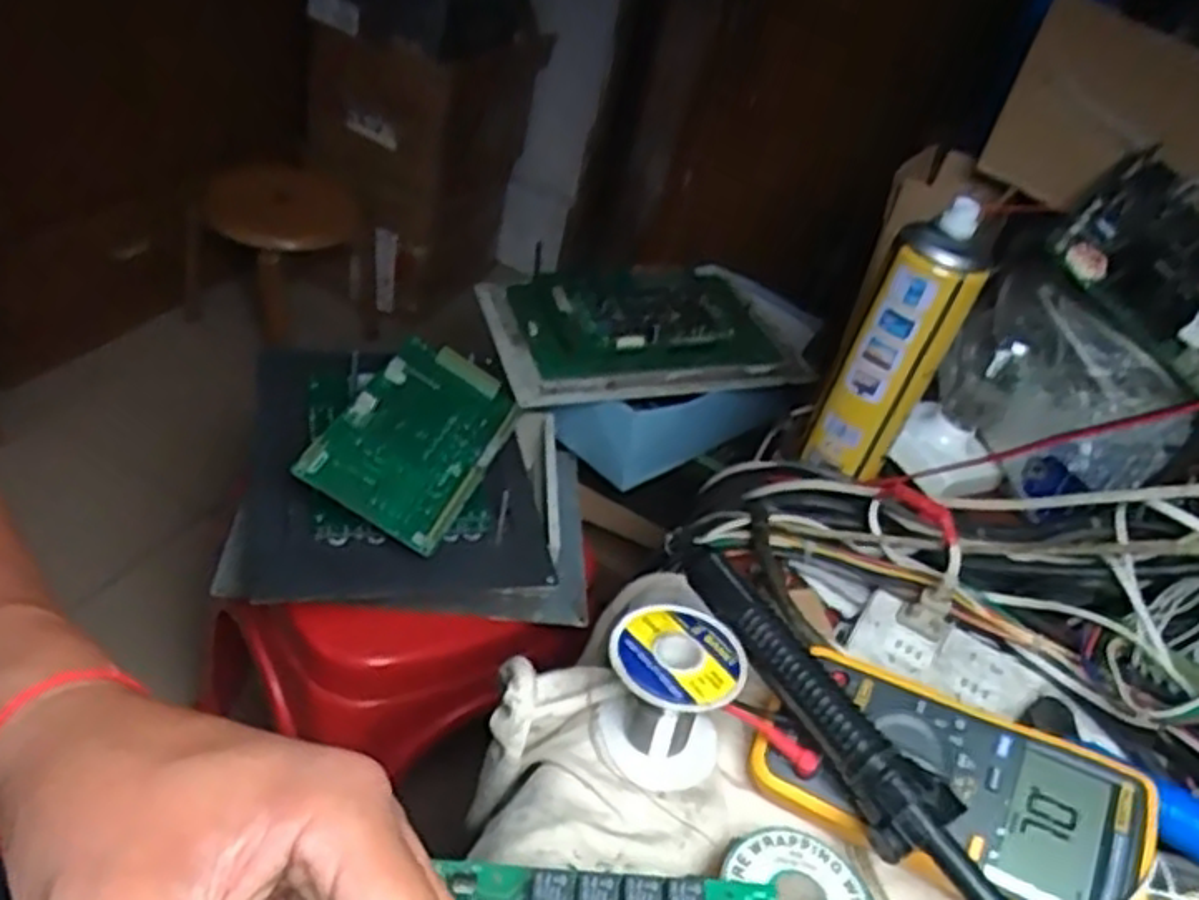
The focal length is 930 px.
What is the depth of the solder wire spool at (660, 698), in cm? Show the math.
Edge pixels: (669, 604), (669, 793)
Physical size ~ 9.4 cm
Size in pixels = 793 - 604 = 189 px
Distance from the camera = focal length * physical size / size in pixels = 930 * 9.4 / 189 = 46.3 cm
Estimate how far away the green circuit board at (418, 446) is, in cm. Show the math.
Edge pixels: (465, 357), (358, 516)
Physical size ~ 15.5 cm
Size in pixels = sqrt((465 - 358)**2 + (516 - 357)**2) = 192 px
Distance from the camera = focal length * physical size / size in pixels = 930 * 15.5 / 192 = 75.1 cm
